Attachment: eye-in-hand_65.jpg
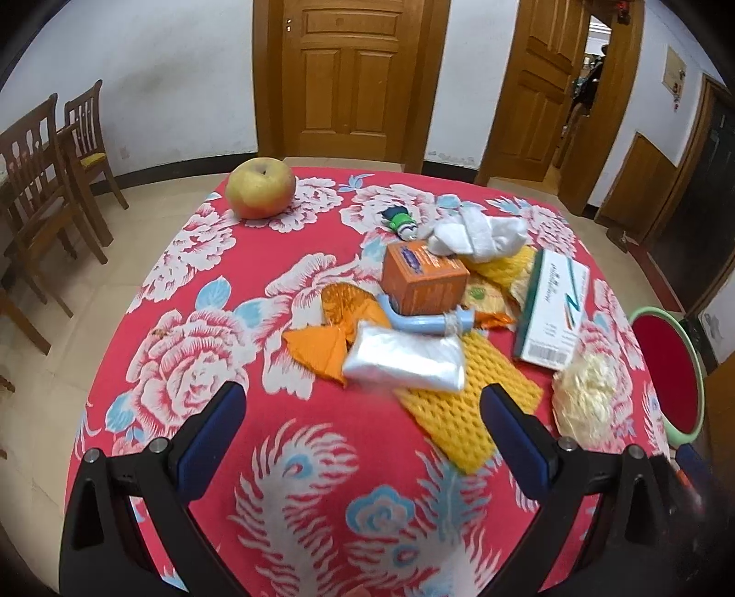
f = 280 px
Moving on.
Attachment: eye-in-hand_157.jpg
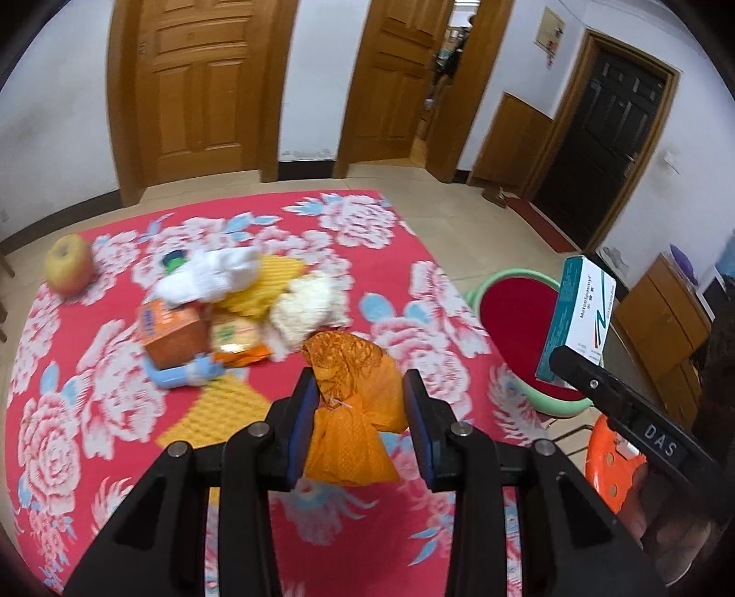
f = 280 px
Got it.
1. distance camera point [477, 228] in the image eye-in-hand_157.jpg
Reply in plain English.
The camera is 63.5 in from point [477, 228] in the image eye-in-hand_157.jpg.
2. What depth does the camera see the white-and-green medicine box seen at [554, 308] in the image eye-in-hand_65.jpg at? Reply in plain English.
7.1 in or so.
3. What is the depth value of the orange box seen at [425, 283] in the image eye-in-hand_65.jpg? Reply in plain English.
7.2 in, roughly.
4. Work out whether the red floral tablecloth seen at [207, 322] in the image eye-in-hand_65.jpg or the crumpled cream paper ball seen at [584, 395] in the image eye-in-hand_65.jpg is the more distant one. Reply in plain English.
The red floral tablecloth is farther.
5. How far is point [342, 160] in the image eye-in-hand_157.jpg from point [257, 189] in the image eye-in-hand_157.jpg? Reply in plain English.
Somewhere around 21.8 in.
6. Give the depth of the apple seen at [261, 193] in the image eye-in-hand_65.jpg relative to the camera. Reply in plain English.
Somewhere near 9.7 in.
